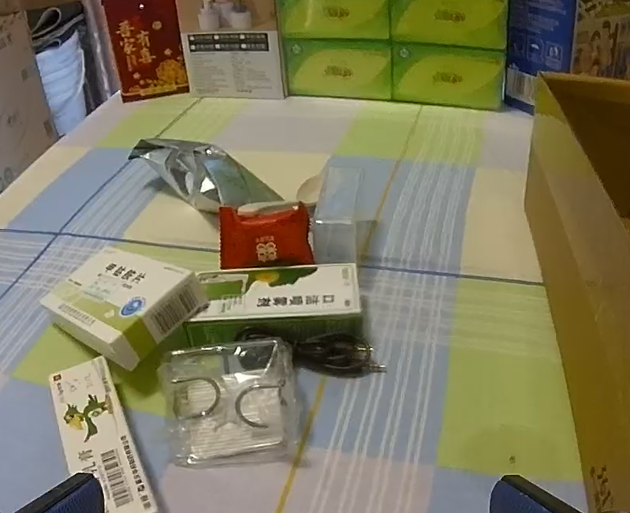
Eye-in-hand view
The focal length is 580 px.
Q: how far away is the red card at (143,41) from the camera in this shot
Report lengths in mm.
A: 727
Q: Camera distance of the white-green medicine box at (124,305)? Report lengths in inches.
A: 14.2
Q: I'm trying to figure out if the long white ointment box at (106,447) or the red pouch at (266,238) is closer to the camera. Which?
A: long white ointment box
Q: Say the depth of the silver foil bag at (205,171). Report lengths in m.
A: 0.503
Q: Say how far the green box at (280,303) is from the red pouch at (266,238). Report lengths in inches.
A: 2.0
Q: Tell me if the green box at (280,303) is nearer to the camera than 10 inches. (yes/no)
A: no
